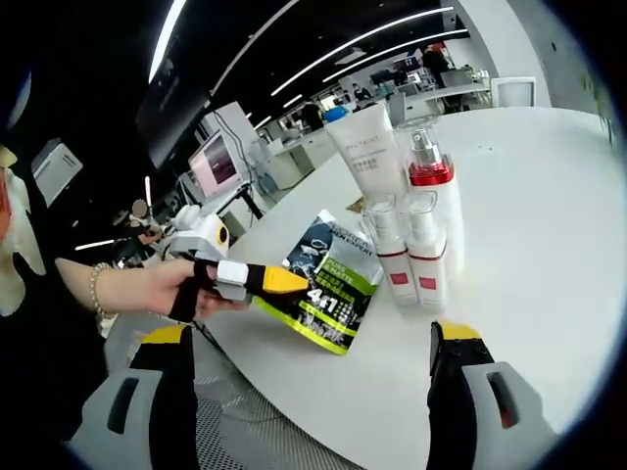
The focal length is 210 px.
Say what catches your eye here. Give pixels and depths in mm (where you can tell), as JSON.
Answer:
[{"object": "white tube", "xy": [367, 147], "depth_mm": 162}, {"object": "bench", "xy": [529, 215]}, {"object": "green-and-black packet", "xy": [328, 284], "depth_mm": 230}, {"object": "red-collared pump bottle", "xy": [431, 172], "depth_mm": 132}]

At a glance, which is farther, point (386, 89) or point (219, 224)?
point (386, 89)

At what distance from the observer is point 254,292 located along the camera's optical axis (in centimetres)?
21.3

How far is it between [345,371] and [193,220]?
0.827 ft

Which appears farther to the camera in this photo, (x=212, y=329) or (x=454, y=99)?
(x=454, y=99)

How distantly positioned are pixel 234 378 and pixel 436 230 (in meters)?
0.299

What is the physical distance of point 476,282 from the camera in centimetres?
16.3

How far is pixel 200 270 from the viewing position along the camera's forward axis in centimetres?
20.8

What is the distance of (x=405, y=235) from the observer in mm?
142

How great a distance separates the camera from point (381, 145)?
15.4 centimetres

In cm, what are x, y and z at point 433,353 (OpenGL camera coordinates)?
(6.2, -5.9, -7.8)

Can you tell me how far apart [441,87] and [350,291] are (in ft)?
12.248

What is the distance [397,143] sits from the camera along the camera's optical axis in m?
0.147

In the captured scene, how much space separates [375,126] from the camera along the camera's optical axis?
0.147m

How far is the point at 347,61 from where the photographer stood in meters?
3.751

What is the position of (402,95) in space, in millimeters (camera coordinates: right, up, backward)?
(881, 1348, -1512)

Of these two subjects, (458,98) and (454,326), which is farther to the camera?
(458,98)

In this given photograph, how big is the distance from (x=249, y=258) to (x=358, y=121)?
0.426 metres
